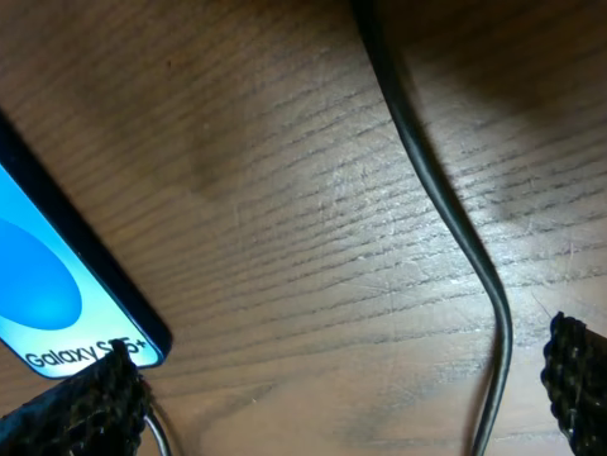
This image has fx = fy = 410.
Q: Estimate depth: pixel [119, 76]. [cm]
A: 11.3 centimeters
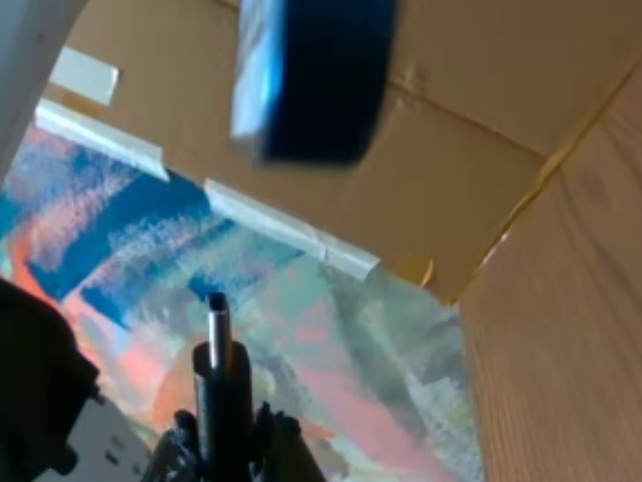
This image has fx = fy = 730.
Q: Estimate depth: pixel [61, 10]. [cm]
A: 22.5 centimeters
